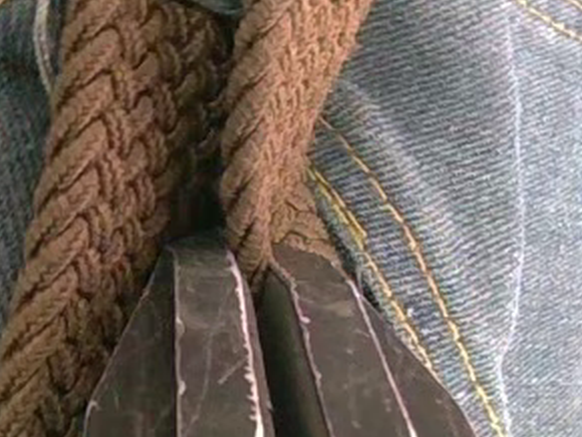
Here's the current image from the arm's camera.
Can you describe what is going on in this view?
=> Dark, scuffed gripper fingers reach in from the bottom of the view, with their tips at a strip of brown woven material. Another length of the same brown material runs along the left side. Faded blue denim with visible stitching lies behind them.
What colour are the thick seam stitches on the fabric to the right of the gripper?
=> Golden yellow
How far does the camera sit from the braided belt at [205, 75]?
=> About 85mm.
